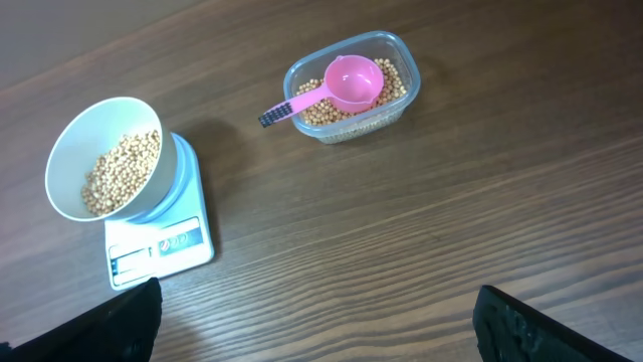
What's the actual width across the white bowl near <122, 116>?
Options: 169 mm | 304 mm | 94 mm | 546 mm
169 mm
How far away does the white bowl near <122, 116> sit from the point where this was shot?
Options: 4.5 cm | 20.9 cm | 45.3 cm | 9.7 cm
45.3 cm
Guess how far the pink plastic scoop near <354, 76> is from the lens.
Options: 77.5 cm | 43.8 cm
43.8 cm
